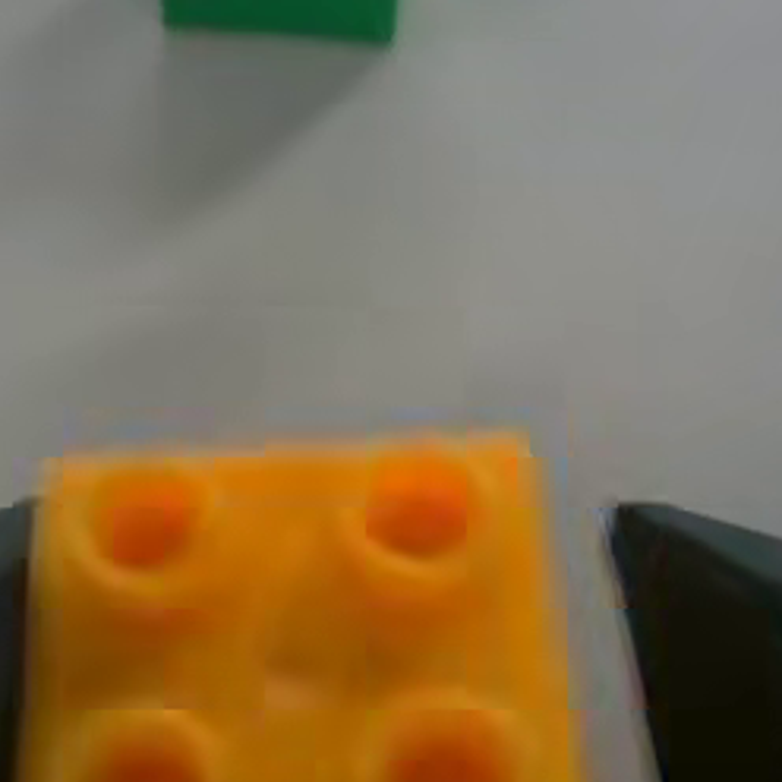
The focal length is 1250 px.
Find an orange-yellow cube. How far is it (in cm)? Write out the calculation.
Position in the image: (291, 720)
Opposite edges: (19, 760), (573, 735)
Apparent span = √((573 − 19)² + (760 − 735)²) = 555 px
True span ≈ 3.5 cm
Distance = focal length × true span / apparent span = 1250 × 3.5 / 555 = 7.9 cm
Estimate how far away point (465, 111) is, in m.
0.156
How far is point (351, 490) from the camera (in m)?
0.087
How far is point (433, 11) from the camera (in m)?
0.168
